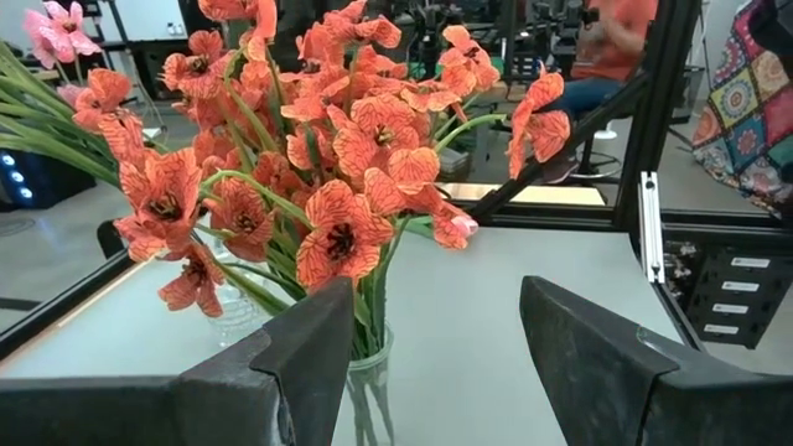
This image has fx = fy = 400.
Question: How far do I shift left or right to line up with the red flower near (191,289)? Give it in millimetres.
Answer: 89 to the left

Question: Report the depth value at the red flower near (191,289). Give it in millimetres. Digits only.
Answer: 149

